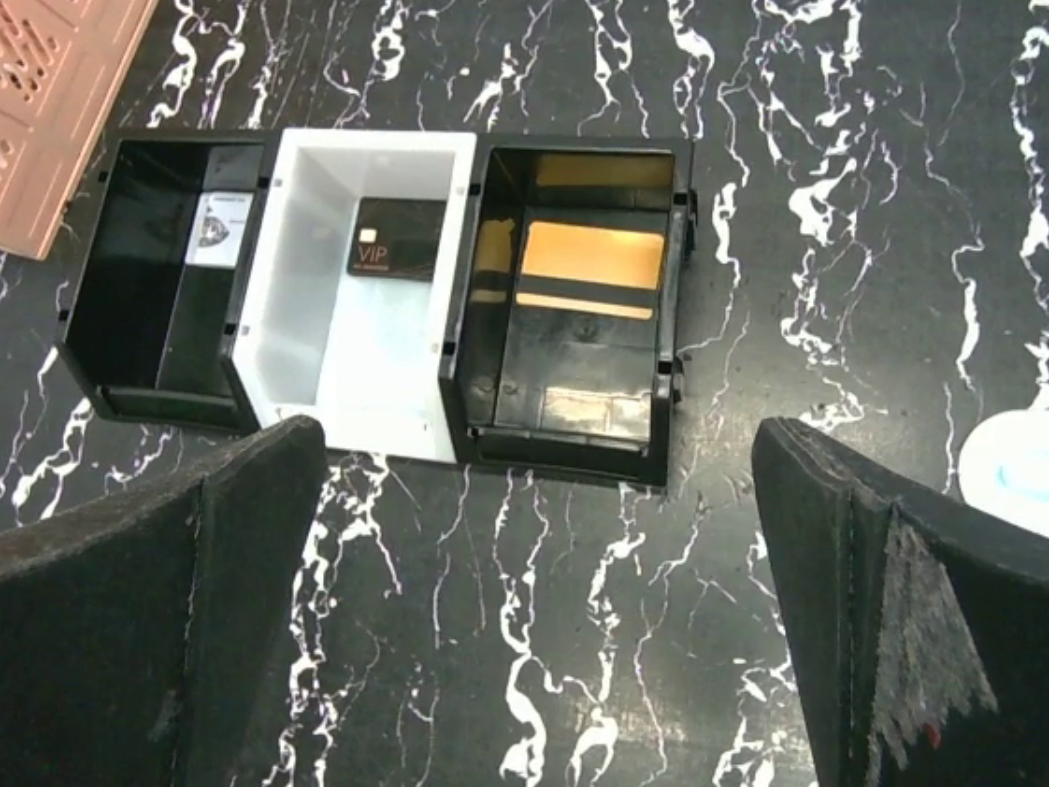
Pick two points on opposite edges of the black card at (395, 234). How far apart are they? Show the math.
True size ≈ 5.4 cm
Edge pixels: (392, 277), (399, 199)
Size in the image = √((399 - 392)² + (277 - 199)²) = 78 px
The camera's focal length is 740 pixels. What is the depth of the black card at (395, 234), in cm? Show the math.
Depth = focal length × true size / size in the image = 740 × 5.4 / 78 = 51.2 cm
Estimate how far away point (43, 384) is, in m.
0.513
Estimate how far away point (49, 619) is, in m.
0.068
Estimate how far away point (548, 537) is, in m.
0.429
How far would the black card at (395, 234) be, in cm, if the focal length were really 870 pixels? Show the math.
Depth = focal length × true size / size in the image = 870 × 5.4 / 78 = 60.2 cm
